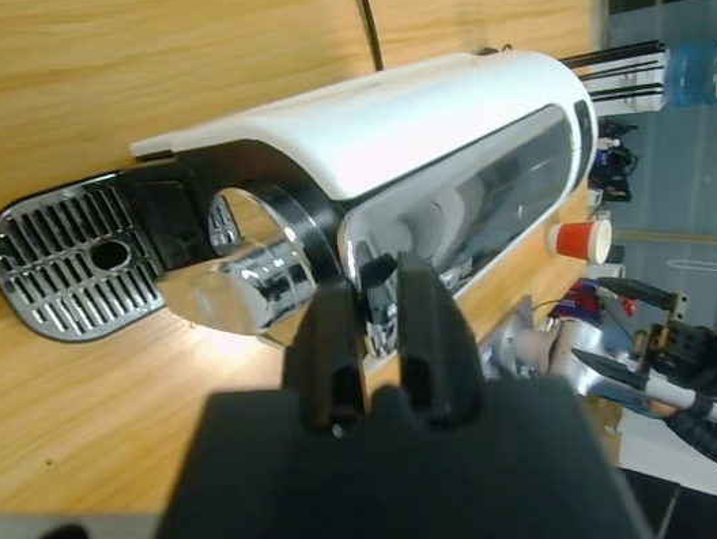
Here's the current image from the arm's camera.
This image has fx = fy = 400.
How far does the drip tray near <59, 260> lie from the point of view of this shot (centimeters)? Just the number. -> 22.6
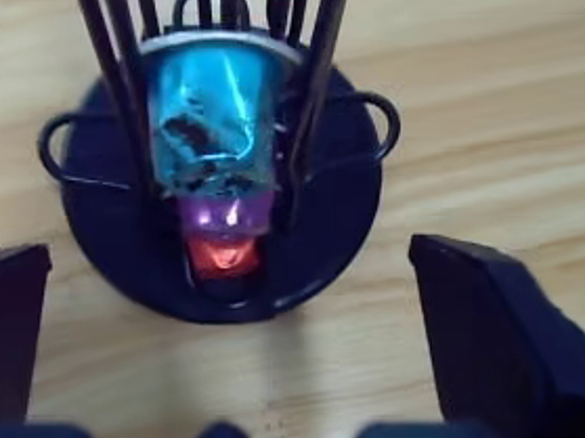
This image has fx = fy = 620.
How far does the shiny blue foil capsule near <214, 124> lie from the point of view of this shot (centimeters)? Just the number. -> 11.6
